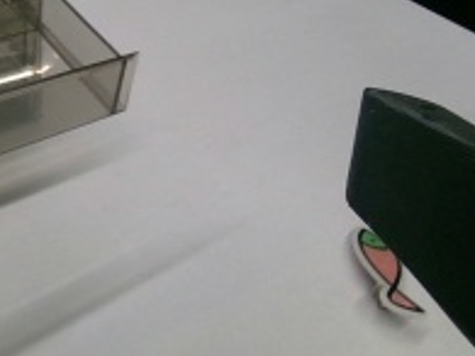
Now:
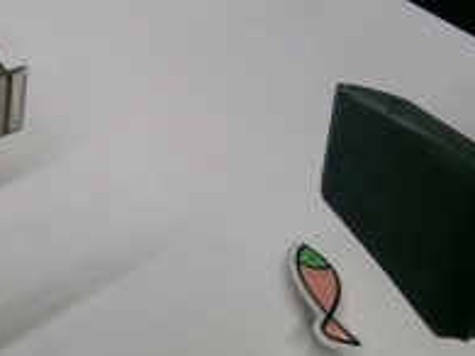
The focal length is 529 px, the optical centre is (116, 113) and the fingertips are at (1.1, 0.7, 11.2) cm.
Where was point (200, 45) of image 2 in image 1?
[254, 55]
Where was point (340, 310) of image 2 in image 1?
[403, 282]
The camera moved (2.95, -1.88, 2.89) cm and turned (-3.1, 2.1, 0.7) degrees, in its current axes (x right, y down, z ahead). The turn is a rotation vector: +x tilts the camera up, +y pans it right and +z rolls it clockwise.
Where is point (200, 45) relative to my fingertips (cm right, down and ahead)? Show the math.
In image 1: (254, 55)
Lens distortion: small
Corrected for the turn = (254, 55) rotated by (3.1, -2.1, -0.7) degrees = (234, 25)
Shift in x = 234 − 200 = 34 px
Pixels from centre = 234 − 116 = 118 px
Depth = (focal length × move right − pixels from centre × move ahead) / shift = (529 × 2.95 − 118 × 2.89) / 34 = (1560.55 − 341.02) / 34 = 1219.53 / 34 = 35.9 cm
Right of the camera = (x − centre x) × depth / focal length = (200 − 116) × 35.9 / 529 = 5.7 cm
Down from the camera = (y − centre y) × depth / focal length = (45 − 113) × 35.9 / 529 = -4.6 cm
Offset = (right, down, depth) − fingertips = (5.7, -4.6, 35.9) − (1.1, 0.7, 11.2) = (4.6, -5.3, 24.7) cm
If I closed now, would that point be between the fingertips? no
